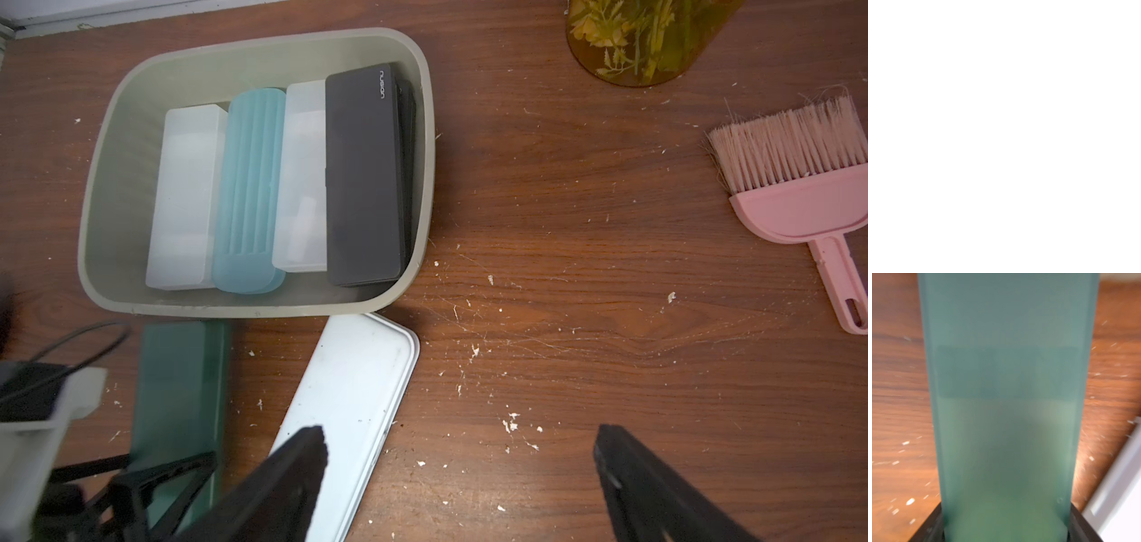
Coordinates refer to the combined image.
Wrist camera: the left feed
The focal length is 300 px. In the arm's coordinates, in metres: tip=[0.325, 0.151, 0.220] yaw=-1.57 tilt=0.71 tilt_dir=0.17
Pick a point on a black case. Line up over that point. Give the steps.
Black case: at (363, 178)
Where the gripper would land: (475, 382)
Offset right in the image ≈ -0.100 m
Offset up in the image ≈ 0.175 m
Image right, in the arm's axes = (cos(yaw), sin(yaw)) = (cos(-1.57), sin(-1.57)) = (0.001, -1.000)
Image up, in the arm's axes = (-sin(yaw), cos(yaw)) = (1.000, 0.001)
Move = offset right · image right + offset up · image up = -0.100 · (0.001, -1.000) + 0.175 · (1.000, 0.001) = (0.175, 0.100) m
Target = tip + move = (0.325, 0.151) + (0.175, 0.100) = (0.500, 0.251) m
Distance to move = √(0.175² + 0.100²) = 0.202 m
Lined up before moving (within 0.02 m)? 0.202 ≥ 0.02, so no
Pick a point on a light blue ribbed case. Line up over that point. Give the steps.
Light blue ribbed case: at (251, 188)
Where the gripper would land: (475, 382)
Offset right in the image ≈ -0.241 m
Offset up in the image ≈ 0.188 m
Image right, in the arm's axes = (cos(yaw), sin(yaw)) = (cos(-1.57), sin(-1.57)) = (0.001, -1.000)
Image up, in the arm's axes = (-sin(yaw), cos(yaw)) = (1.000, 0.001)
Move = offset right · image right + offset up · image up = -0.241 · (0.001, -1.000) + 0.188 · (1.000, 0.001) = (0.188, 0.241) m
Target = tip + move = (0.325, 0.151) + (0.188, 0.241) = (0.513, 0.392) m
Distance to move = √(0.188² + 0.241²) = 0.306 m
Lined up before moving (within 0.02 m)? 0.306 ≥ 0.02, so no
